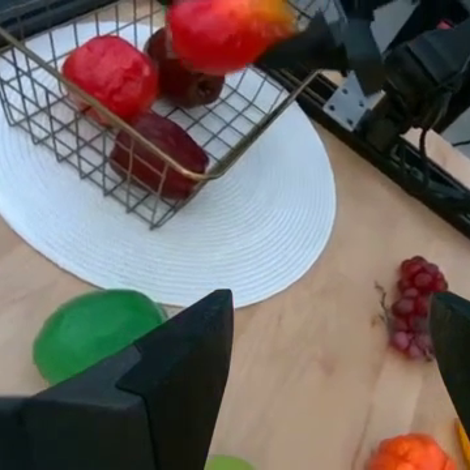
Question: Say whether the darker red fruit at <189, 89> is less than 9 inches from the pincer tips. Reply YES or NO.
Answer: NO

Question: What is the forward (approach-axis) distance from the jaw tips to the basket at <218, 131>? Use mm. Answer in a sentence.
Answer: Ignoring sideways offset, the basket at <218, 131> is ahead of the fingertips along the gripper's axis by 398 millimetres.

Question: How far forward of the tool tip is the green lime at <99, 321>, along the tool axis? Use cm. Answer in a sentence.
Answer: Moving straight along its axis, the tool tip reaches the level of the green lime at <99, 321> after 14.0 centimetres.

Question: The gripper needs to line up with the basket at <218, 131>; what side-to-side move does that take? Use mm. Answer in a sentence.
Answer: The left/right gap between the gripper fingers and the basket at <218, 131> measures 94 millimetres left.

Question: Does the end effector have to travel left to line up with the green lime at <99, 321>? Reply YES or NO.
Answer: YES

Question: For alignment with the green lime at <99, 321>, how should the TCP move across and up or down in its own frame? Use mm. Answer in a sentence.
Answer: The in-plane displacement from the gripper axis to the green lime at <99, 321> amounts to 134 millimetres left and 88 millimetres down.

